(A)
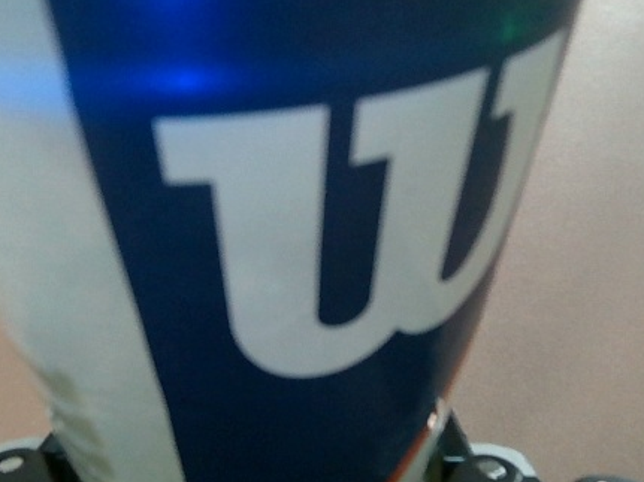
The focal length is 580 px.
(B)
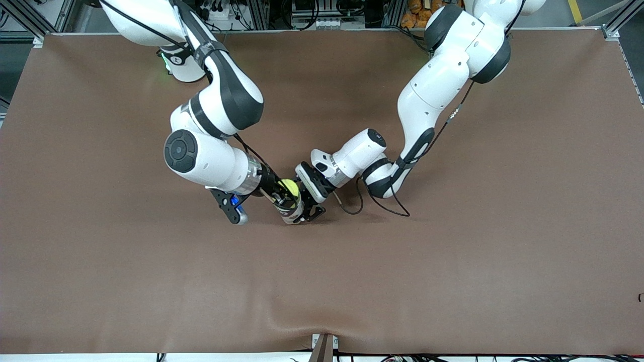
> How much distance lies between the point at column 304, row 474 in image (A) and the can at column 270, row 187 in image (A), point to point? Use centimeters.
4.9 centimeters
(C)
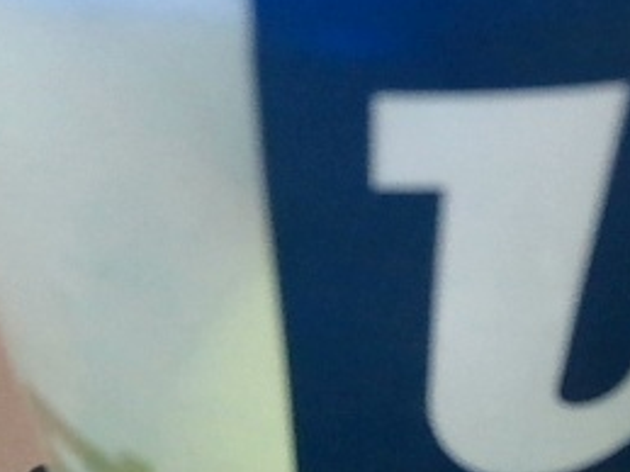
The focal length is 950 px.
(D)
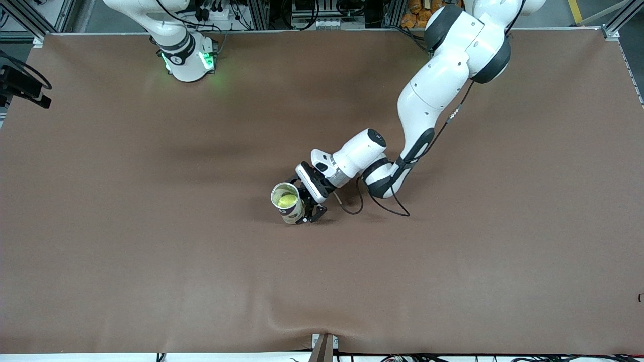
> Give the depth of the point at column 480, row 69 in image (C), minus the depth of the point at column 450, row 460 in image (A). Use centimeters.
-5.3 centimeters
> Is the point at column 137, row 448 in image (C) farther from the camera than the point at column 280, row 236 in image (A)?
yes
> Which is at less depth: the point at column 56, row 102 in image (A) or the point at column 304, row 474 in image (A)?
the point at column 56, row 102 in image (A)
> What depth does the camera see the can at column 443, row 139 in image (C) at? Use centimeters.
7.1 centimeters
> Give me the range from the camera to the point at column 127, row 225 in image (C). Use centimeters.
7.9 centimeters
